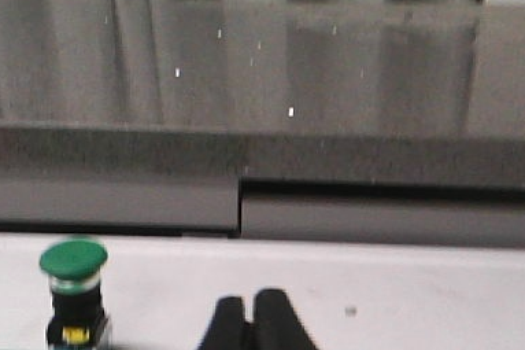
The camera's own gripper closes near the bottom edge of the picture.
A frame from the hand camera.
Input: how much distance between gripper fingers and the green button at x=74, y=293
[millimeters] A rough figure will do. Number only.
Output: 284
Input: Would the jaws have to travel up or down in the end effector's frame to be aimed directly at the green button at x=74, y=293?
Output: down
